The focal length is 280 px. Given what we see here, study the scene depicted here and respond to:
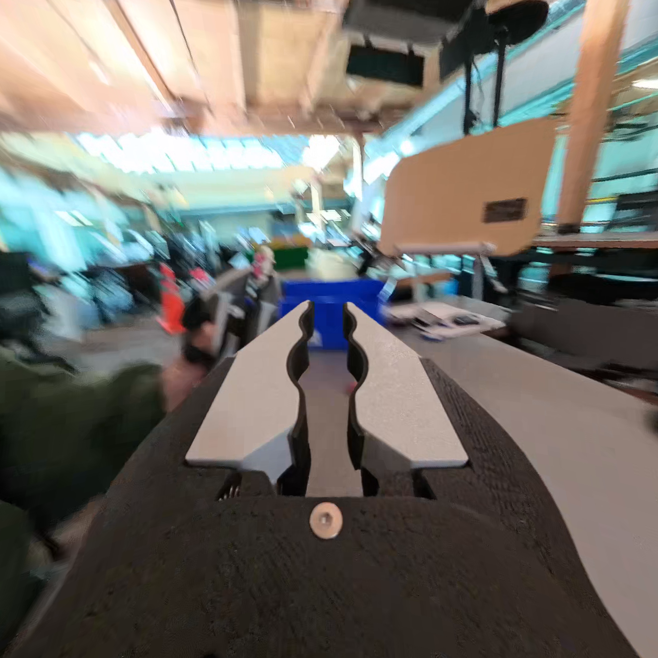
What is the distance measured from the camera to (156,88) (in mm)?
4146

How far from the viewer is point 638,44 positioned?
2662 millimetres

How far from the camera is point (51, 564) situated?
0.215 m

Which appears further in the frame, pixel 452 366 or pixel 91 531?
pixel 452 366

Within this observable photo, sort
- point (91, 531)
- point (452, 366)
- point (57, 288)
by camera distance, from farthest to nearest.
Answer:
point (57, 288) > point (452, 366) > point (91, 531)

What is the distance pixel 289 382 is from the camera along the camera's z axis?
0.086 meters

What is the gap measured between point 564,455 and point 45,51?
6359 mm

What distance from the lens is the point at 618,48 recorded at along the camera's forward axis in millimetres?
1948

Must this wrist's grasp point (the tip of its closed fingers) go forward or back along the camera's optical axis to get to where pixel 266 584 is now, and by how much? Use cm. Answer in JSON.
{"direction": "back", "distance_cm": 11.0}

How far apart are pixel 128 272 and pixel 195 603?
4900mm

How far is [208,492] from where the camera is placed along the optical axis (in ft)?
0.190

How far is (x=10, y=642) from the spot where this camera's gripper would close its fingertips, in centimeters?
28.9

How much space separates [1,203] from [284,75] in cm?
482.9

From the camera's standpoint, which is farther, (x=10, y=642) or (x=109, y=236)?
(x=109, y=236)

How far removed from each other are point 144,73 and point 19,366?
5.433 meters

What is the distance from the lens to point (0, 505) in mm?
216

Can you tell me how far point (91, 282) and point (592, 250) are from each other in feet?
17.485

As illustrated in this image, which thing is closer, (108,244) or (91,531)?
(91,531)

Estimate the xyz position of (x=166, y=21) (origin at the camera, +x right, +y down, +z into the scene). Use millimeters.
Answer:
(-1956, -3696, 3313)

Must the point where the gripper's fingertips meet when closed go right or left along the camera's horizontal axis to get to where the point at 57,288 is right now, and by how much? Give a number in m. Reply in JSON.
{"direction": "left", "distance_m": 3.243}

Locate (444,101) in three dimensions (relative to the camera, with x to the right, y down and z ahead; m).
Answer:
(1.723, -3.398, 4.125)

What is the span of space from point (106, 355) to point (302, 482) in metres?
3.198

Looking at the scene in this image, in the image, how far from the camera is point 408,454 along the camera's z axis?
0.065 metres

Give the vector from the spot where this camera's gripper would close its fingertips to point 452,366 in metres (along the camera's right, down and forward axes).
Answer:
(0.195, 0.072, 0.284)

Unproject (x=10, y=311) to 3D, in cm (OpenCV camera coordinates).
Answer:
(-229.1, -13.0, 198.8)

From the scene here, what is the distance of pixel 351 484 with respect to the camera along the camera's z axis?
247 millimetres

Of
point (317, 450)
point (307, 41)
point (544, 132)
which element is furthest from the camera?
point (307, 41)
